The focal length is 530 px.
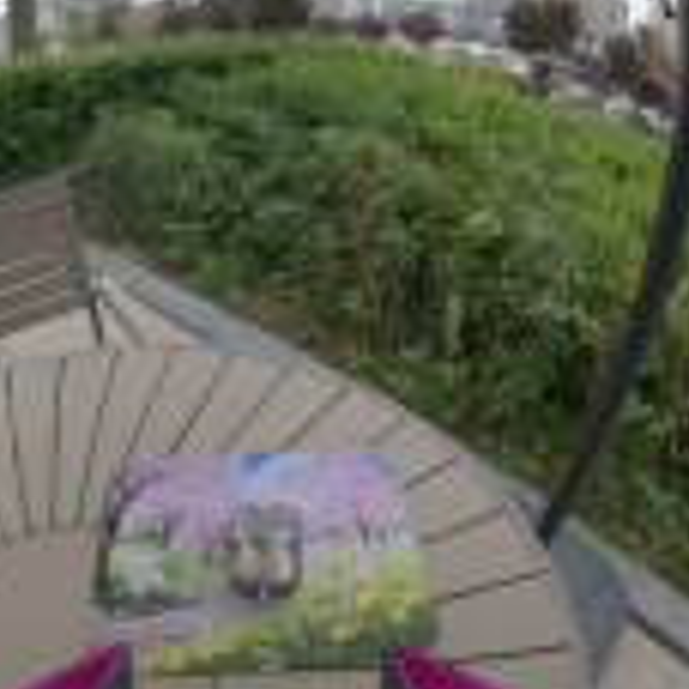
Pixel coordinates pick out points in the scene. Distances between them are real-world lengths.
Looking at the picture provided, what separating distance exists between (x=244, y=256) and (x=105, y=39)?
159.33 inches

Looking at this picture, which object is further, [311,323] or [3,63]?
[3,63]

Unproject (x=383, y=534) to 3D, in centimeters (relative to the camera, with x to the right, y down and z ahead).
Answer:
(3.7, 15.9, 43.0)

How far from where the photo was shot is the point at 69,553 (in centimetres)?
38.0

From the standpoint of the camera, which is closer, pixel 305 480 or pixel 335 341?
pixel 305 480

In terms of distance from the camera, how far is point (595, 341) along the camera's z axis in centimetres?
133.8

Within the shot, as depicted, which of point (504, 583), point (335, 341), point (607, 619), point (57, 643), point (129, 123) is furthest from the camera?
point (129, 123)

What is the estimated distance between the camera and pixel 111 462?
1.545 ft

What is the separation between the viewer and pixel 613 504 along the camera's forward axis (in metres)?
1.364

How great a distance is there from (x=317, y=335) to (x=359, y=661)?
1.773m

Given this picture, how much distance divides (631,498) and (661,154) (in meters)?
2.284

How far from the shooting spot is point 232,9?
4878 millimetres

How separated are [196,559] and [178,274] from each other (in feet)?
7.390

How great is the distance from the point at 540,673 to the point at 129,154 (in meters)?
2.831

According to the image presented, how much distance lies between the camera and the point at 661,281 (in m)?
0.648

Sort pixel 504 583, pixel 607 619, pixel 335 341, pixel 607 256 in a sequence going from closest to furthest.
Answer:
1. pixel 504 583
2. pixel 607 619
3. pixel 607 256
4. pixel 335 341

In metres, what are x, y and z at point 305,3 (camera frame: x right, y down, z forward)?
(-0.247, -4.040, 5.158)

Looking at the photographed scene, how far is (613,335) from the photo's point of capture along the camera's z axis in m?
1.301

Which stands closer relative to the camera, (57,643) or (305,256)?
(57,643)

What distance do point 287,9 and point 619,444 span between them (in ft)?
18.772

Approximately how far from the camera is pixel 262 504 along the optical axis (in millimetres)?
429

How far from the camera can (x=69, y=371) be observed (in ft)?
1.926

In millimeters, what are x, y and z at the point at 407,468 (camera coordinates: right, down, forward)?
(64, 118, 504)
